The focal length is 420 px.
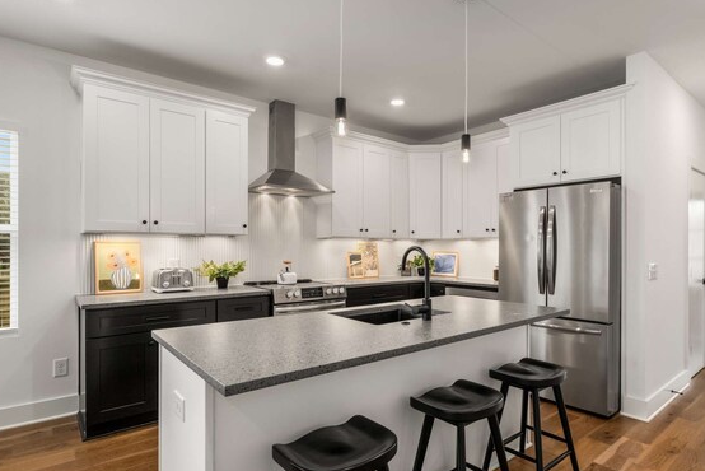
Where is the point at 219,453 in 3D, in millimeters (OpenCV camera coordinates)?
(-459, 756, 1455)

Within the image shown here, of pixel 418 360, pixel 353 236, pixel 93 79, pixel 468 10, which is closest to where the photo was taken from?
pixel 418 360

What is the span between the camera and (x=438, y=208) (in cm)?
531

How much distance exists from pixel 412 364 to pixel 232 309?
2.04 metres

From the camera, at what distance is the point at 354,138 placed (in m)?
4.87

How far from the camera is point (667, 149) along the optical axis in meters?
3.55

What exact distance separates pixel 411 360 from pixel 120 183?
107 inches

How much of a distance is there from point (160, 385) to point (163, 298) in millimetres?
1351

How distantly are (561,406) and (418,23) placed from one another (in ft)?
8.49

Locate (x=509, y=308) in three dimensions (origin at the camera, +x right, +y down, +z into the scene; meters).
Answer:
(1.00, 0.46, 2.61)

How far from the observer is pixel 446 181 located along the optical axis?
5250mm

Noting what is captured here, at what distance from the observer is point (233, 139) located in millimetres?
3967

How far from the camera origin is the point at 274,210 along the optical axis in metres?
4.57

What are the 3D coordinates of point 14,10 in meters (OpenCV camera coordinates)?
(-2.20, -1.46, 2.88)

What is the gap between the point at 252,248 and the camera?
439 cm

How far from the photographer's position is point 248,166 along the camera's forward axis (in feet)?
14.3

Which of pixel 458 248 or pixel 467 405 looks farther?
pixel 458 248

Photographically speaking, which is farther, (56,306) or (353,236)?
(353,236)

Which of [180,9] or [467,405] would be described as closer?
[467,405]

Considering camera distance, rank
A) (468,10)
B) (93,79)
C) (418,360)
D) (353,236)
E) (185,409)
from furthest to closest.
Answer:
(353,236) > (93,79) > (468,10) > (418,360) > (185,409)

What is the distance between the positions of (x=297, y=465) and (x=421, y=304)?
144cm

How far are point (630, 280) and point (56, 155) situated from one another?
467 centimetres

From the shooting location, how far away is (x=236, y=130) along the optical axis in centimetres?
398
